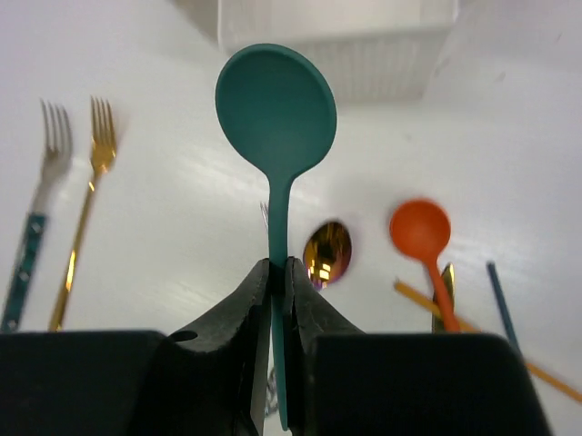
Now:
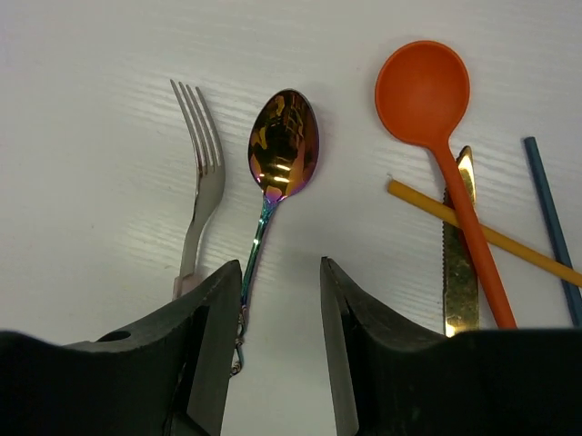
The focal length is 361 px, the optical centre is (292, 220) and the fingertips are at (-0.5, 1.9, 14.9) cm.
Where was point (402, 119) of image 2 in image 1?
[406, 243]
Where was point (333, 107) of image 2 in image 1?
[362, 229]
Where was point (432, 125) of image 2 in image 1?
[426, 250]
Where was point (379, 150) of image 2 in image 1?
[391, 260]
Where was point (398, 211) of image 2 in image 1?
[402, 302]
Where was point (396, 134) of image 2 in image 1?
[402, 252]
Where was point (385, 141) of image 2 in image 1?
[395, 254]
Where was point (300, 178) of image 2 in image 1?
[337, 275]
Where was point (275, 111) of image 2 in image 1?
[325, 234]
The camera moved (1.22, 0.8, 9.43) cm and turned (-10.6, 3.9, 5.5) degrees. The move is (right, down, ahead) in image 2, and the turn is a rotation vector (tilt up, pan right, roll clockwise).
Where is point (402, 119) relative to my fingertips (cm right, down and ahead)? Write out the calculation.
Same point in image 1: (406, 243)
Lens distortion: small
With the camera's turn undone = (406, 243) rotated by (10.6, -3.9, -5.5) degrees = (379, 166)
Disparity in y = 166 - 119 = 47 px
Pixels from centre = 166 - 220 = -54 px
Depth = (focal length * move down - pixels from centre * move ahead) / disparity = (361 * 0.8 - (-54) * 9.43) / 47 = (288.8 - (-509.22)) / 47 = 798.02 / 47 = 17.0 cm
Right of the camera = (x - centre x) * depth / focal length = (402 - 292) * 17.0 / 361 = 5.2 cm
Down from the camera = (y - centre y) * depth / focal length = (119 - 220) * 17.0 / 361 = -4.8 cm
Offset = (right, down, depth) - fingertips = (5.2, -4.8, 17.0) - (-0.5, 1.9, 14.9) = (5.7, -6.7, 2.1) cm
Would the fingertips close on that exact spot? no
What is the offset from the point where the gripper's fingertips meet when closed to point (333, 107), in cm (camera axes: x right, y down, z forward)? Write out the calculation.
Same point in image 1: (362, 229)
Lens distortion: small
With the camera's turn undone = (362, 229) rotated by (10.6, -3.9, -5.5) degrees = (335, 156)
Disparity in y = 156 - 107 = 49 px
Pixels from centre = 156 - 220 = -64 px
Depth = (focal length * move down - pixels from centre * move ahead) / disparity = (361 * 0.8 - (-64) * 9.43) / 49 = (288.8 - (-603.52)) / 49 = 892.32 / 49 = 18.2 cm
Right of the camera = (x - centre x) * depth / focal length = (333 - 292) * 18.2 / 361 = 2.1 cm
Down from the camera = (y - centre y) * depth / focal length = (107 - 220) * 18.2 / 361 = -5.7 cm
Offset = (right, down, depth) - fingertips = (2.1, -5.7, 18.2) - (-0.5, 1.9, 14.9) = (2.6, -7.6, 3.3) cm
Would the fingertips close on that exact spot? no
